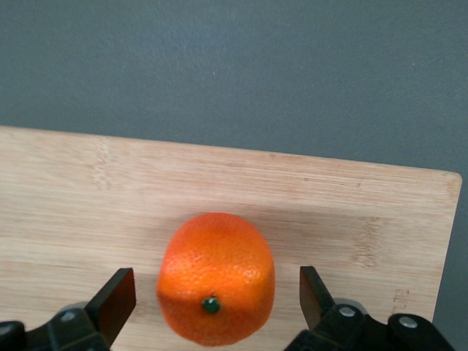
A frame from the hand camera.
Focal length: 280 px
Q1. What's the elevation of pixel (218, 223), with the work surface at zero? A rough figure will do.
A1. Its height is 2 inches.

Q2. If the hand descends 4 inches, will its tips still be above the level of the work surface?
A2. No

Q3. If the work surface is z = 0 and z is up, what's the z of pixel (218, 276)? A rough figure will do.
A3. Its height is 3 inches.

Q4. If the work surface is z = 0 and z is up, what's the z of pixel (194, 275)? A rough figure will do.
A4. It's 3 inches up.

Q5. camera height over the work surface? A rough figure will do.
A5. It's 8 inches up.

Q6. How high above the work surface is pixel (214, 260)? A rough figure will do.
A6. It's 3 inches up.

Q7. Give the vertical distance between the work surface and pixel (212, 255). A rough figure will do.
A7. Its height is 3 inches.

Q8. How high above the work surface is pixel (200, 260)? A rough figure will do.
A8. Its height is 3 inches.

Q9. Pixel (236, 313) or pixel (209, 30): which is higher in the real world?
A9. Pixel (236, 313) is higher.

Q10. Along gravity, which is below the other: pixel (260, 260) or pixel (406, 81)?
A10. It's pixel (406, 81).

